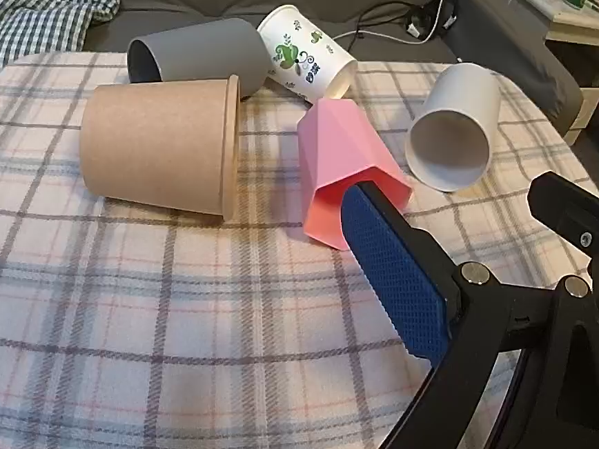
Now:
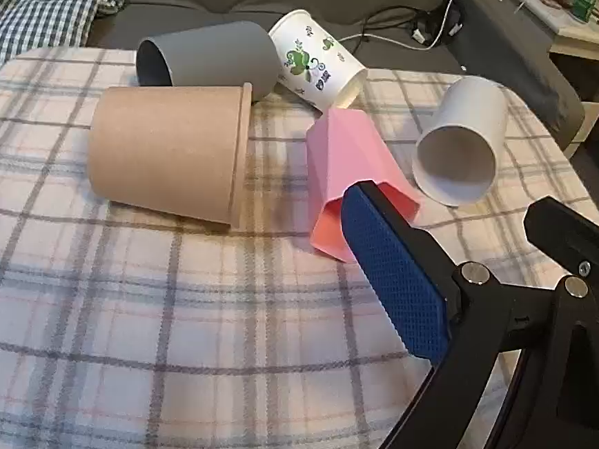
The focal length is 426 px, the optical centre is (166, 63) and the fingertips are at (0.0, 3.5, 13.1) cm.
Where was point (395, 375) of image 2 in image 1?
[396, 361]
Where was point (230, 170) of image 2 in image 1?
[219, 160]
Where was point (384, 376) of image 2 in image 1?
[385, 362]
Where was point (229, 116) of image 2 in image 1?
[216, 108]
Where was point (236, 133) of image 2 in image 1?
[223, 123]
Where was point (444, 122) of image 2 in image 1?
[434, 107]
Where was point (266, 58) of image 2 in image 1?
[255, 54]
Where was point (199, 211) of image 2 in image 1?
[192, 204]
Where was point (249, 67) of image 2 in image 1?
[239, 64]
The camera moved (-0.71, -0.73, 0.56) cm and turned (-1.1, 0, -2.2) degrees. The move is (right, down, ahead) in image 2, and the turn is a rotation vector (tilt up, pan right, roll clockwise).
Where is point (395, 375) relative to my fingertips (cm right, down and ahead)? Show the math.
Match in image 1: (396, 361)
Lens distortion: too large to triangulate
Depth ≈ 15.7 cm
Right of the camera ≈ 12.3 cm
Down from the camera ≈ 16.8 cm
From the fingertips = (right, down, depth) − fingertips = (12.3, 16.8, 15.7) − (0.0, 3.5, 13.1) = (12.3, 13.3, 2.6) cm
Between the fingers? no
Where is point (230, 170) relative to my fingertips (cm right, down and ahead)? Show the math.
Match in image 1: (219, 160)
Lens distortion: small
Corrected for the turn = (219, 160) rotated by (1.1, 0, 2.2) degrees = (215, 153)
Parallax in y = 153 − 170 = -17 px
Pixels from centre = 153 − 63 = 90 px
Depth = (focal length × move down − pixels from centre × move ahead) / parallax = (426 × (-0.73) − 90 × 0.56) / (-17) = (-310.98 − 50.4) / (-17) = -361.38 / (-17) = 21.3 cm
Right of the camera ≈ 3.3 cm
Down from the camera ≈ 5.5 cm
From the fingertips = (right, down, depth) − fingertips = (3.3, 5.5, 21.3) − (0.0, 3.5, 13.1) = (3.3, 2.0, 8.2) cm
Between the fingers? no
